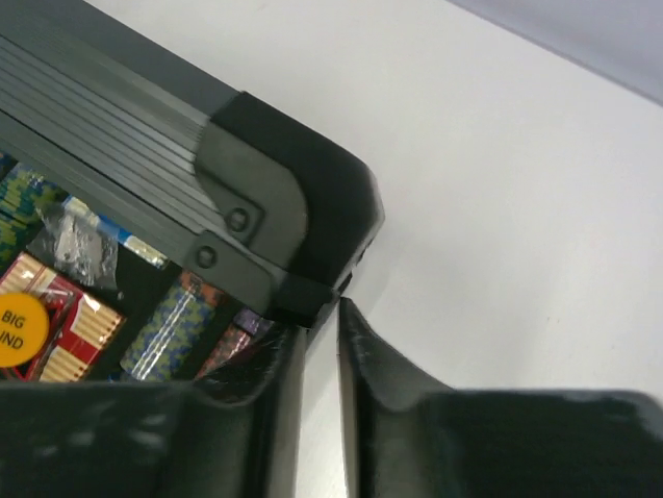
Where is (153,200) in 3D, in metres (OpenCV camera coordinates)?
(-0.052, -0.014, 0.118)

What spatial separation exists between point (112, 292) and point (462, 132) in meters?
0.330

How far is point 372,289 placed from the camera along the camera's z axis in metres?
0.353

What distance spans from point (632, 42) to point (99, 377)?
55.0cm

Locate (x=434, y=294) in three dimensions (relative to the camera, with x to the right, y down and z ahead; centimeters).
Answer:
(8.9, 3.9, 35.3)

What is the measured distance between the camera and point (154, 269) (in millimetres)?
299

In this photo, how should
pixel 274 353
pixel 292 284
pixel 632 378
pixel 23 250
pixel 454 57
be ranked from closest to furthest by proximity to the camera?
pixel 274 353, pixel 292 284, pixel 23 250, pixel 632 378, pixel 454 57

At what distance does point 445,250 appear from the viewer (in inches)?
14.24

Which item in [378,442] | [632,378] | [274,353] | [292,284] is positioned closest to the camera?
[378,442]

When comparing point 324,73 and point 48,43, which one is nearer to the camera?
point 48,43

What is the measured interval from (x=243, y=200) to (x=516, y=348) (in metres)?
0.312

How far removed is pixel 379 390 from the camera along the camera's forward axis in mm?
71

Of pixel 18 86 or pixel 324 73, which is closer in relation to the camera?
pixel 18 86

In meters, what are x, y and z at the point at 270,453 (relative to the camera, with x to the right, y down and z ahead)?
(-0.008, 0.028, 0.055)

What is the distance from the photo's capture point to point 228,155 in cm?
11.0

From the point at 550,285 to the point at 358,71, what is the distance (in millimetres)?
268

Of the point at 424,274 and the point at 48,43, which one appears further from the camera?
the point at 424,274

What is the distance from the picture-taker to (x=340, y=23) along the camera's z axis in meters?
0.410

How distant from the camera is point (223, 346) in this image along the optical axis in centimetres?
28.0

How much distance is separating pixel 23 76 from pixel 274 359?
112mm

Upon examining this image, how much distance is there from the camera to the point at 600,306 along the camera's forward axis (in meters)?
0.355

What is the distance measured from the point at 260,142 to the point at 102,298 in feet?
0.807

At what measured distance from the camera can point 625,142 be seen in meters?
0.389
